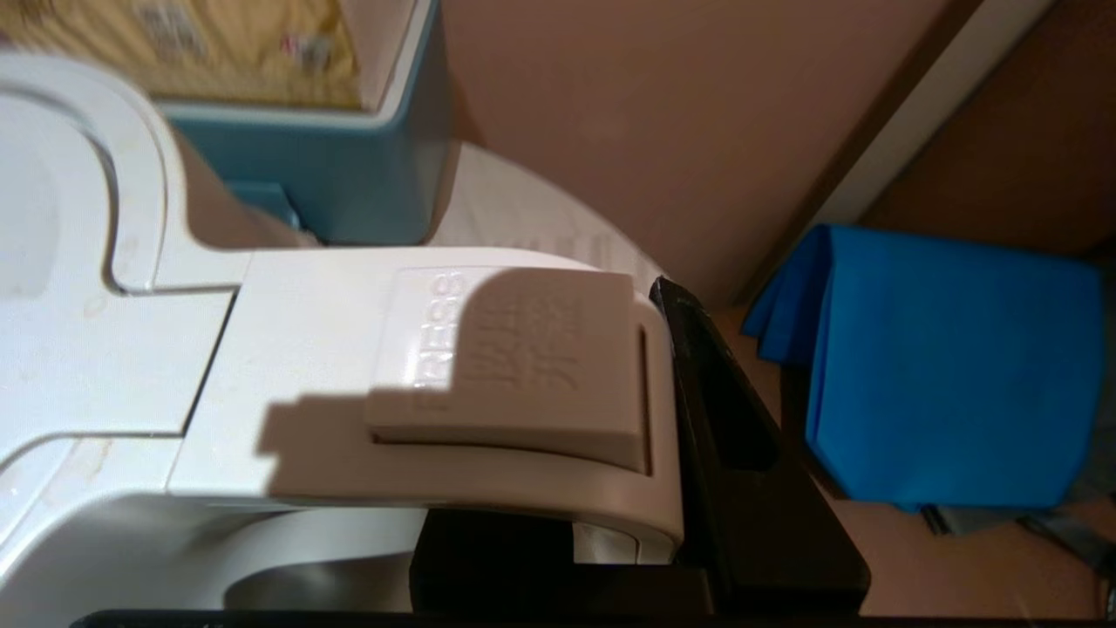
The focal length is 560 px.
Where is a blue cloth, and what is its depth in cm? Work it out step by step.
Location: (941, 367)
Edges: (901, 507), (938, 239)
Size in pixels = sqrt((938 - 901)**2 + (507 - 239)**2) = 271 px
Real size ~ 25.3 cm
Distance from the camera = focal length * real size / size in pixels = 560 * 25.3 / 271 = 52.3 cm
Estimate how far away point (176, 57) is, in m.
0.229
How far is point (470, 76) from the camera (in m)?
0.392
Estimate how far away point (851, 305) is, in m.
0.477
